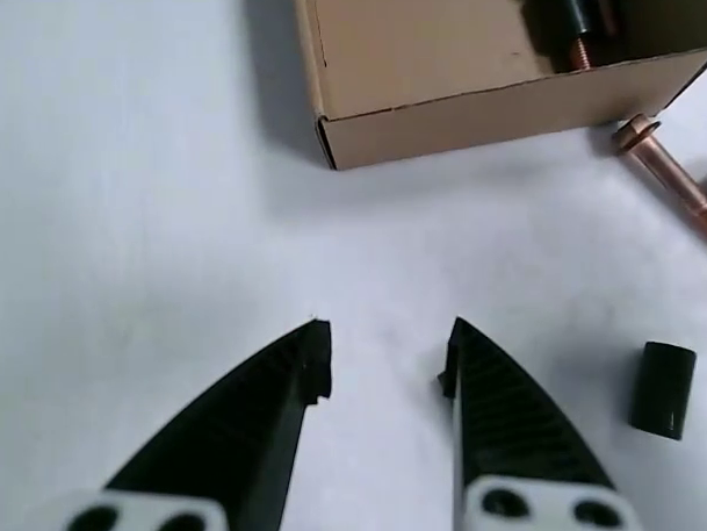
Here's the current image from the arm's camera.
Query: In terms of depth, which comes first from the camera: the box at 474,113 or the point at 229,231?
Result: the box at 474,113
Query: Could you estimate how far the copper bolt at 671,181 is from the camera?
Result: approximately 21.9cm
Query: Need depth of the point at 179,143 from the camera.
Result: approximately 25.5cm
